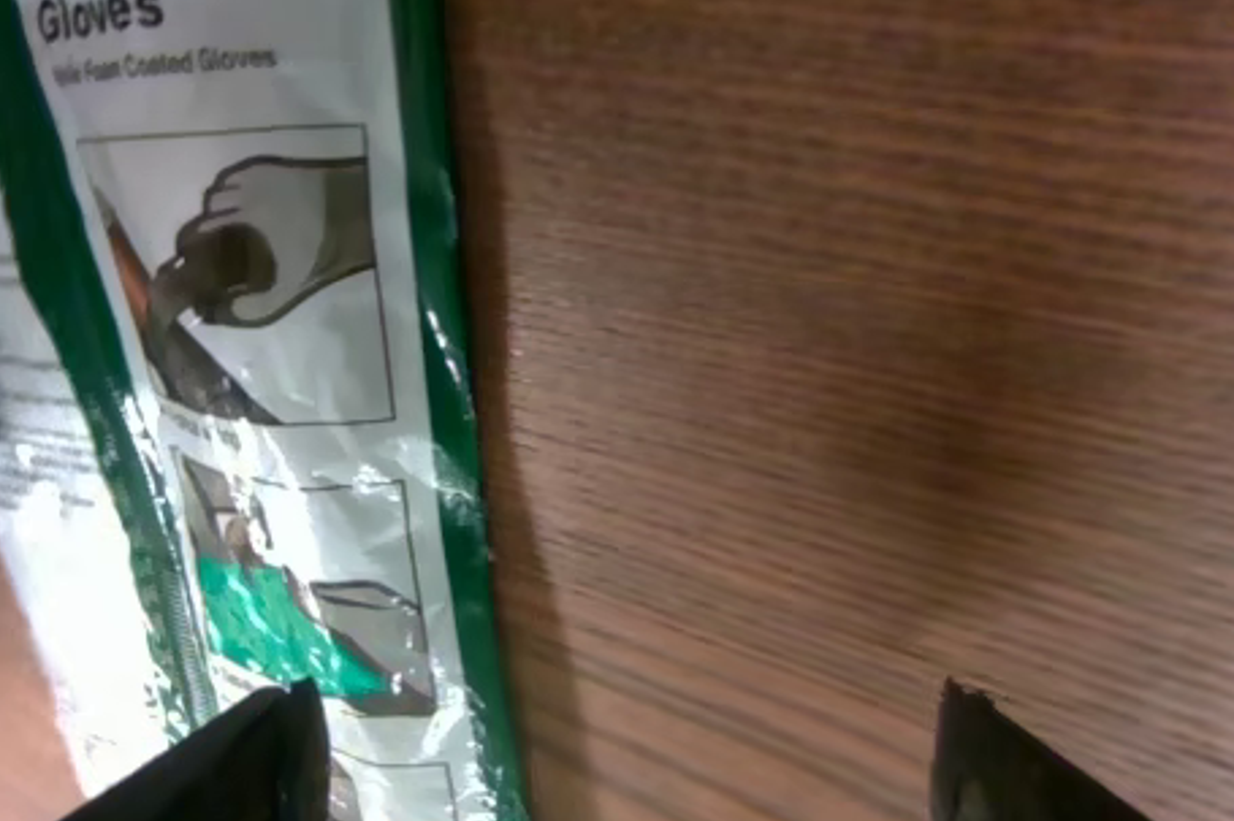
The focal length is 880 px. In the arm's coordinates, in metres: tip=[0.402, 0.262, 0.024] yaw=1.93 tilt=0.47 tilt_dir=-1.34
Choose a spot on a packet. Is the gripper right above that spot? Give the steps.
Packet: at (145, 101)
Spot straight below the gripper: (712, 602)
Gap right in the picture ~ -0.078 m
Gap up in the picture ~ 0.063 m
Picture right, in the arm's axes = (cos(yaw), sin(yaw)) = (cos(1.93), sin(1.93)) = (-0.352, 0.936)
Picture up, in the arm's axes = (-sin(yaw), cos(yaw)) = (-0.936, -0.352)
Move = gap right * picture right + gap up * picture up = -0.078 * (-0.352, 0.936) + 0.063 * (-0.936, -0.352) = (-0.032, -0.095) m
Target = tip + move = (0.402, 0.262) + (-0.032, -0.095) = (0.370, 0.167) m
Length of the move = sqrt((-0.032)**2 + (-0.095)**2) = 0.100 m
Lined up (within 0.02 m)? 0.100 >= 0.02, so no
